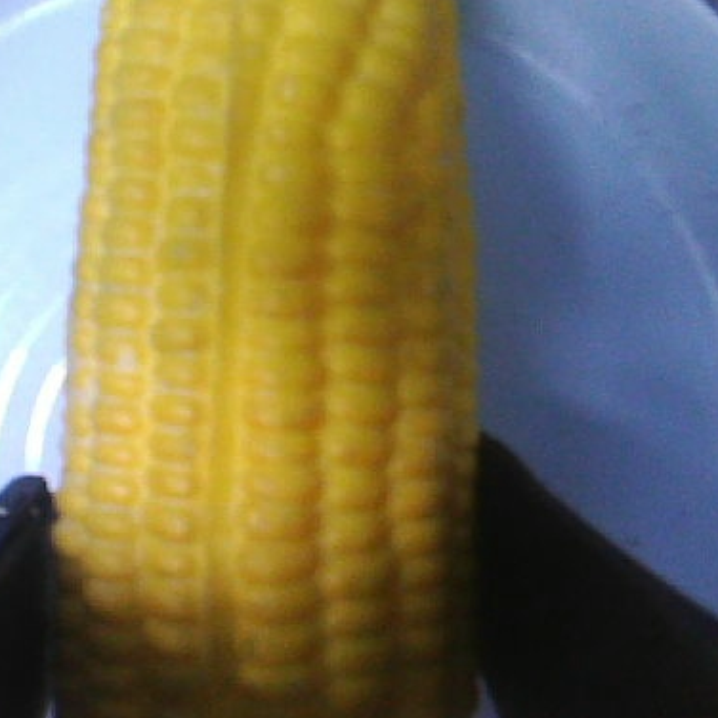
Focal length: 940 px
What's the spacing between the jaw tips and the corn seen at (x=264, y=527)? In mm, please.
~26 mm
